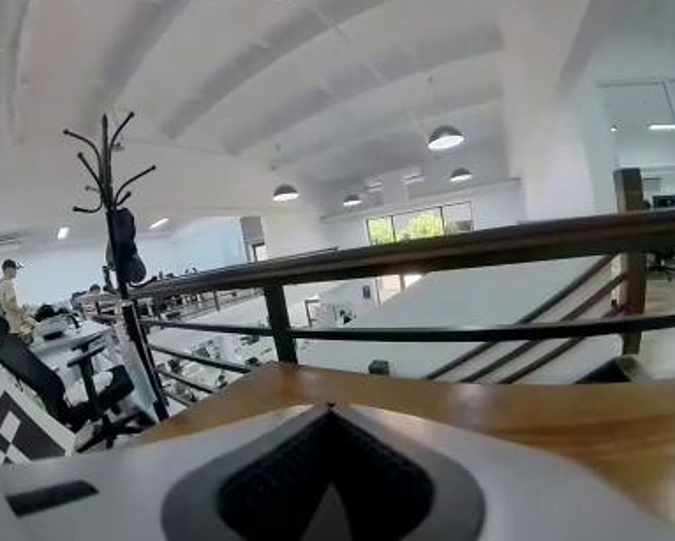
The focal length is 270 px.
### How far away from the viewer does the dark railing at <504, 251> sit?
Depth: 0.51 m.

### What's the depth of the spot at pixel <550, 289> in this frame?
1.69 m, roughly.

### What's the distance to the spot at pixel <439, 90> from the camera position?
That's 4.24 m.

### From the camera, how far is the spot at pixel <235, 251>?
I'd say 6.13 m.

### I'd like the distance from the camera to the spot at pixel <429, 210>.
6.26 m.

